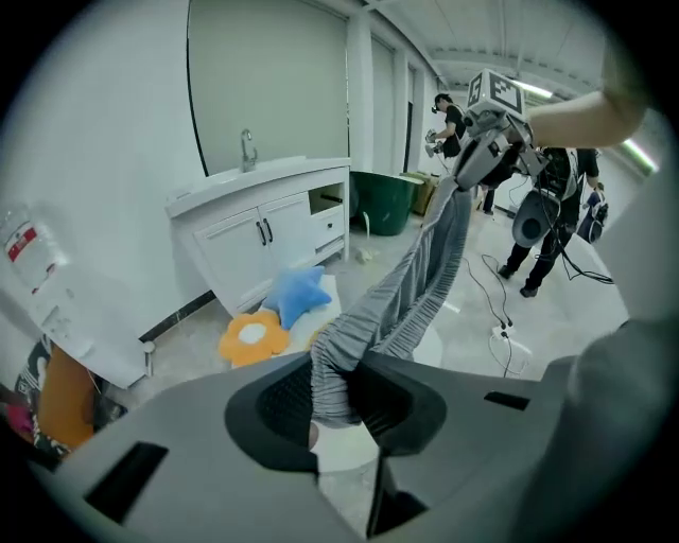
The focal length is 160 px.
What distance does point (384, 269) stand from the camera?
1.242 meters

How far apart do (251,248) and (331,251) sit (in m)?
0.588

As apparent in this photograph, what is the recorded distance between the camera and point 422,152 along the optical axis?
2.373 metres

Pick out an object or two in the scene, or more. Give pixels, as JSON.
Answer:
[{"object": "grey shorts", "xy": [408, 287]}]

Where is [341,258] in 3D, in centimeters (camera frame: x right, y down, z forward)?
(3.9, -13.4, 137.5)

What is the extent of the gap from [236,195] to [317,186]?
1.416ft

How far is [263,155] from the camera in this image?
97.1 centimetres

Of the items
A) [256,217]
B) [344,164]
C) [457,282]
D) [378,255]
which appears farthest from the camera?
[378,255]

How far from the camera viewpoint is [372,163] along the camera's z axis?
187.2cm

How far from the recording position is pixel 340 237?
46.78 inches

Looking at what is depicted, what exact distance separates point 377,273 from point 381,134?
6.478ft

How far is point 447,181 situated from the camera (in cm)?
18.4

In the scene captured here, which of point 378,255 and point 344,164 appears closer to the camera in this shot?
point 344,164

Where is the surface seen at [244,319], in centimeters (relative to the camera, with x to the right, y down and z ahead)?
(-42.2, 21.2, 66.1)

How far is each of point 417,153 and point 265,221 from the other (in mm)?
3216

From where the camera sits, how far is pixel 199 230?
0.482 metres

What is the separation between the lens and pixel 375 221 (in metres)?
1.514

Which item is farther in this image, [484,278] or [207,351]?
[484,278]
